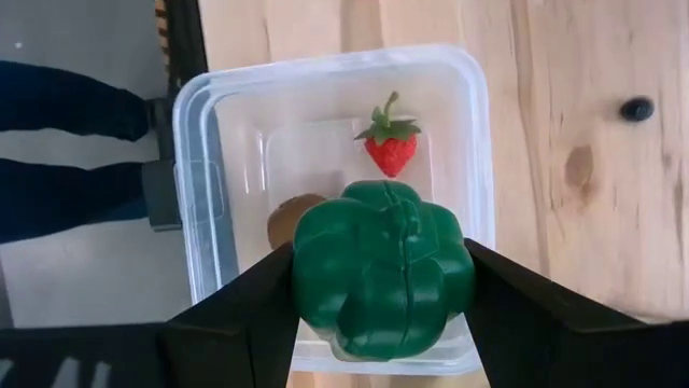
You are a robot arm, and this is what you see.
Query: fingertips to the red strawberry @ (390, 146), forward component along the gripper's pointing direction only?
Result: 11.5 cm
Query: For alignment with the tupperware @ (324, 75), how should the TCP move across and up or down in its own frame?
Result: 2.5 cm to the left, 4.9 cm up
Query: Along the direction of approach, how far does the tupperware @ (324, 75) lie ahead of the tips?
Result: 9.8 cm
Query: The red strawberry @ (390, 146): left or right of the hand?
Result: Right
